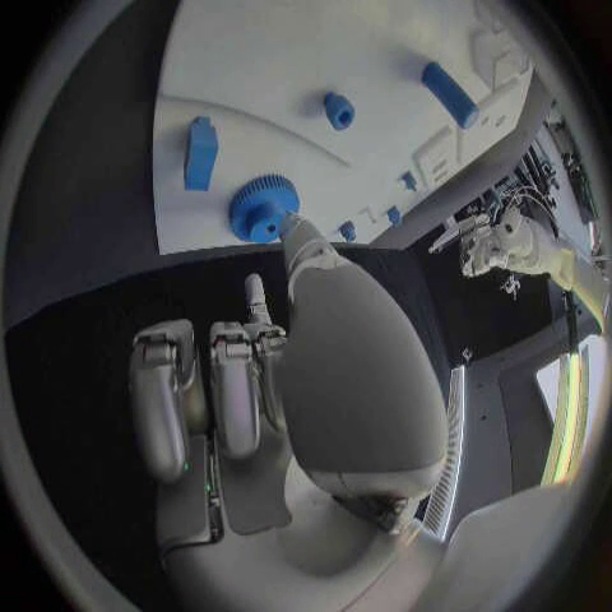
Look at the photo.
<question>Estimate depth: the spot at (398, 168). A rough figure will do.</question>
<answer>6in</answer>
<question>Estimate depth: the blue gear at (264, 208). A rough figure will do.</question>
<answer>5in</answer>
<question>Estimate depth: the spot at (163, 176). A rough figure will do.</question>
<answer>3in</answer>
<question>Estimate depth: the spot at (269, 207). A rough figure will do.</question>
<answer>5in</answer>
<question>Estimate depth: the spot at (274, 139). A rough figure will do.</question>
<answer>3in</answer>
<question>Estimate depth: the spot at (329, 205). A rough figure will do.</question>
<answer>7in</answer>
